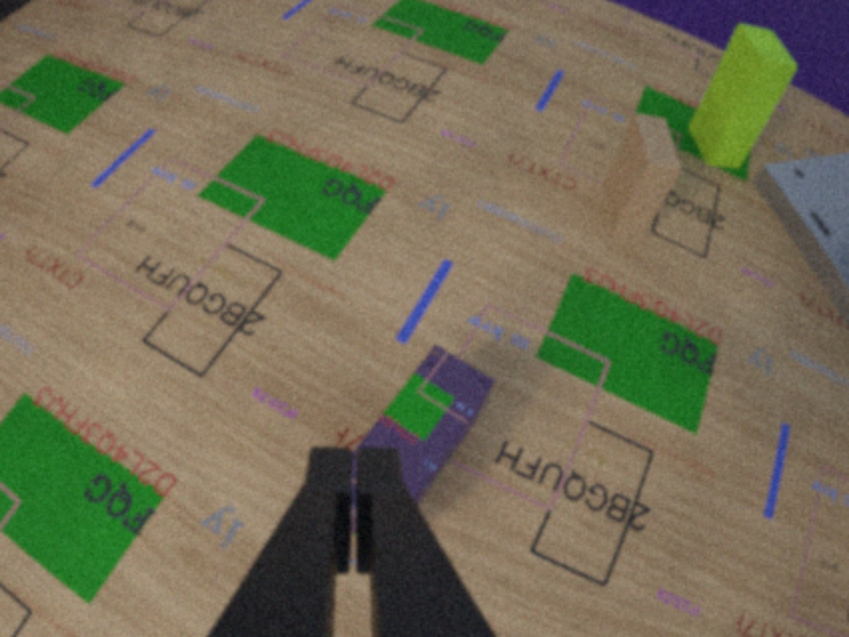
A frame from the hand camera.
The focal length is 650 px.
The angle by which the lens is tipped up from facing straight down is 33°.
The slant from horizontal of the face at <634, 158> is 90°.
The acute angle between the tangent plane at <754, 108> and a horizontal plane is 90°.
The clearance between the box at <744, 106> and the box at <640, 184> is 3.0 inches.
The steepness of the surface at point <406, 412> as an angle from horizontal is 0°.
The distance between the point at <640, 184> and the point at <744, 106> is 4.7 inches.
